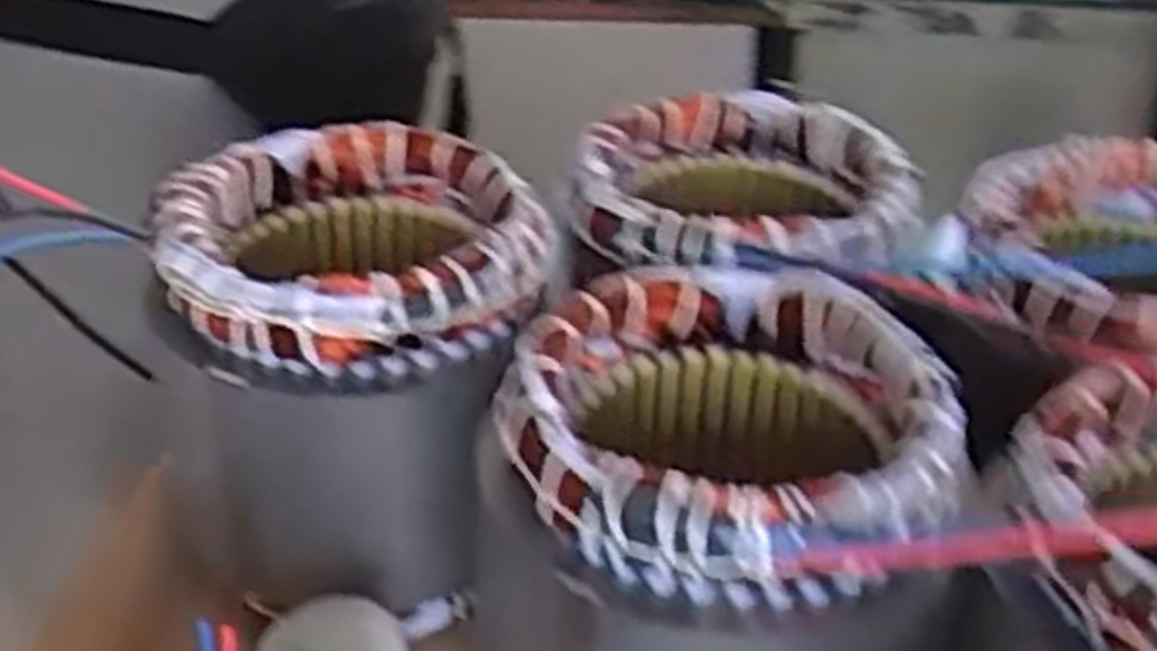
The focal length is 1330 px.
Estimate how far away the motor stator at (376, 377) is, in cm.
52.8
